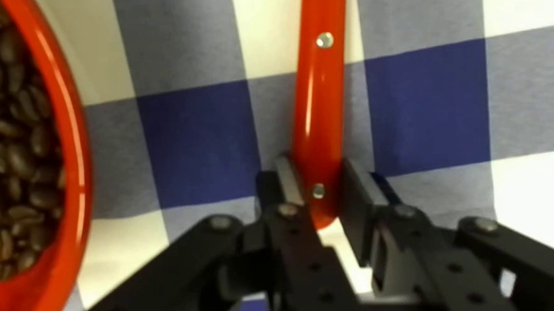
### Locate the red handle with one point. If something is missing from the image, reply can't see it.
(321, 88)

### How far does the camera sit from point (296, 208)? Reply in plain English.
0.131 m from the camera.

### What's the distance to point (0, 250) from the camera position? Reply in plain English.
Looks like 0.146 m.

